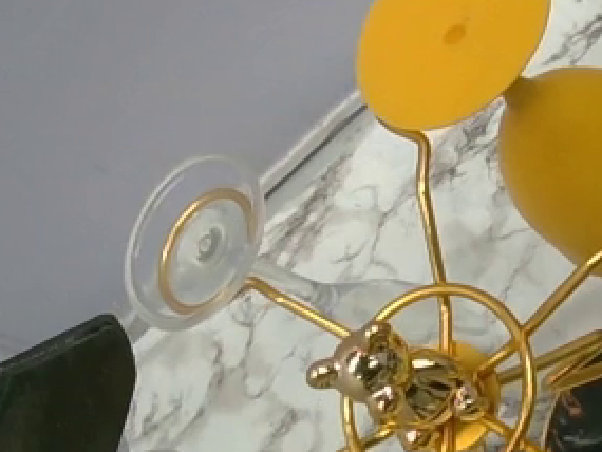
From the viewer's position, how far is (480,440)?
0.801 ft

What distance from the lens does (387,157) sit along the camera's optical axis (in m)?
0.671

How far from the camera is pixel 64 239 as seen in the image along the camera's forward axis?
725mm

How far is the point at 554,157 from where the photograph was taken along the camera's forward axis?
31.5 centimetres

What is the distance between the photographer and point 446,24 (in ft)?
0.906

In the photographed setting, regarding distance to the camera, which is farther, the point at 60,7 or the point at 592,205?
the point at 60,7

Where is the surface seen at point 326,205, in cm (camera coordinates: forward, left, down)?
(69.6, -2.3, -1.7)

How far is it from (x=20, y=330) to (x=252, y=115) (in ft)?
0.963

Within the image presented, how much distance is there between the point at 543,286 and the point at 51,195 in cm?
39.1

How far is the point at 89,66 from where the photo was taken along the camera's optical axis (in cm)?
61.5

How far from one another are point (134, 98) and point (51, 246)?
0.524 feet

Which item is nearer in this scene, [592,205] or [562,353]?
[562,353]

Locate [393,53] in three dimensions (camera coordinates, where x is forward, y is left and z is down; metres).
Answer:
(0.286, -0.033, -0.060)

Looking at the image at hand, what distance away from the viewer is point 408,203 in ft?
2.112

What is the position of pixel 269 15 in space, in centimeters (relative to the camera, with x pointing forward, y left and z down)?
(63.8, 2.3, -16.0)

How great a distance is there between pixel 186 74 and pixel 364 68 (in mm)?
381

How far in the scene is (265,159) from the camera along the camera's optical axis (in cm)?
74.5

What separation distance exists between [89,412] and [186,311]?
0.174 m

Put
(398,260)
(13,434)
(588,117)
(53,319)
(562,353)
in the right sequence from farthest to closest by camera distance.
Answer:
1. (53,319)
2. (398,260)
3. (588,117)
4. (562,353)
5. (13,434)

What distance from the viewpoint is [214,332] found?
0.725m

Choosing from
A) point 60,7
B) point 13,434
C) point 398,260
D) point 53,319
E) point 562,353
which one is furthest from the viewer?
point 53,319

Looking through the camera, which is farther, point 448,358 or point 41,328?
point 41,328

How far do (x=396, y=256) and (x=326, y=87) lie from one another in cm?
16.9
